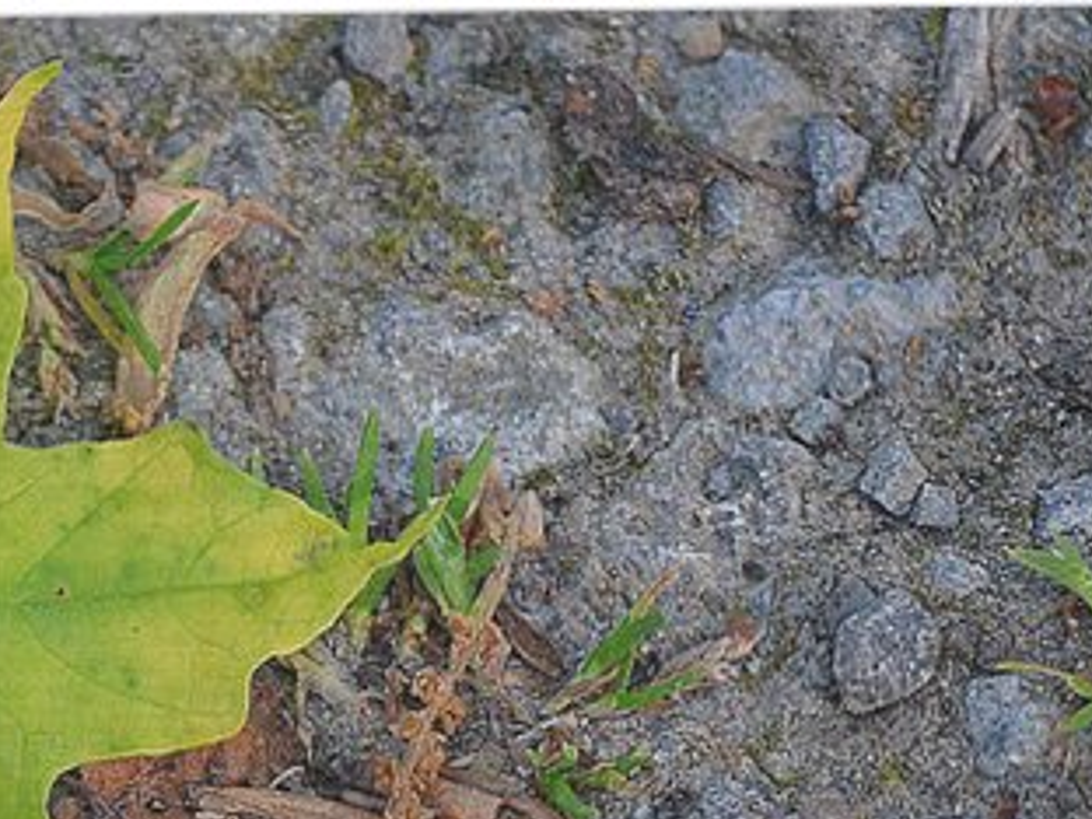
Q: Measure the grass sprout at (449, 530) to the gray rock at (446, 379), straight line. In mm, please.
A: 18 mm
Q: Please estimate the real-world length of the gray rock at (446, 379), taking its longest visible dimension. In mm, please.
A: 39 mm
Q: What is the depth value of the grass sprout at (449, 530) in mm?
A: 497 mm
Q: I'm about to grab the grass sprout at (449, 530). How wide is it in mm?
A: 10 mm
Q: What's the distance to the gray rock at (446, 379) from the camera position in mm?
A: 502 mm
